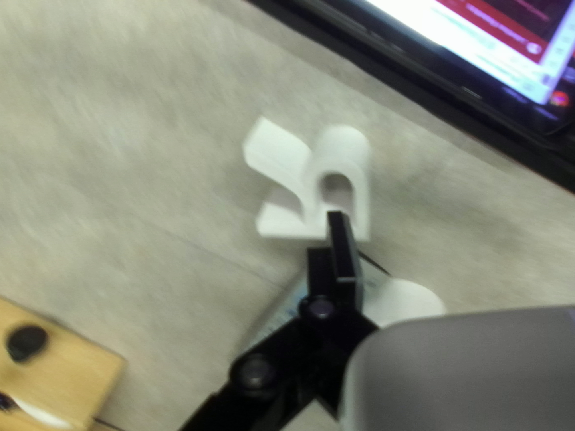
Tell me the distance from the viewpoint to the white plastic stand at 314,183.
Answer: It's about 10.3 in away.
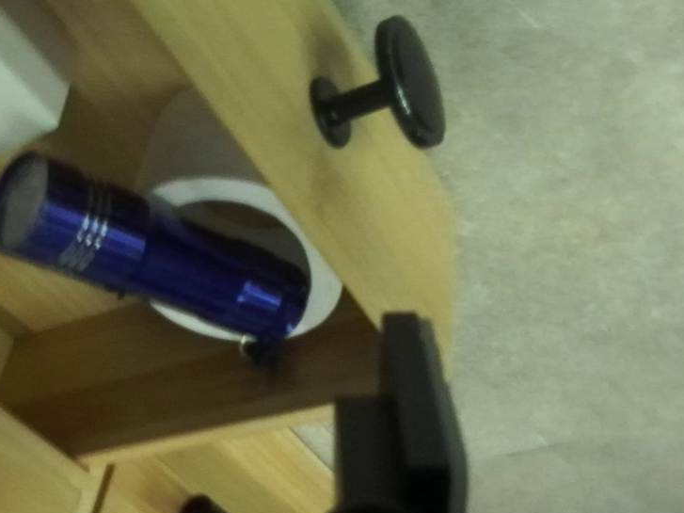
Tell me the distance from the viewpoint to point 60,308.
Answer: It's about 14.2 in away.
